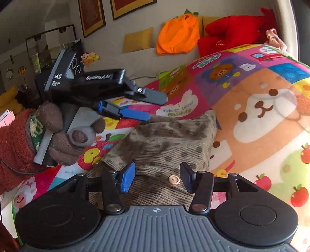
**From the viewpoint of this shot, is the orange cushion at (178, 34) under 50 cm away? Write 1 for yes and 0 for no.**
0

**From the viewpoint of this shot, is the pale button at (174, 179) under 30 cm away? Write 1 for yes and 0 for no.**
1

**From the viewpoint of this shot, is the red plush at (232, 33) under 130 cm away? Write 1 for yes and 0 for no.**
1

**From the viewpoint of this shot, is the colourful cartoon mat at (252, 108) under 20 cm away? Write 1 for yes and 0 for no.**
0

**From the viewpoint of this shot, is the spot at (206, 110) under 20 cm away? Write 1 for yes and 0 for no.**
0

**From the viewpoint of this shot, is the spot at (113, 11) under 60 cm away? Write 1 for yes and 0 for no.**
0

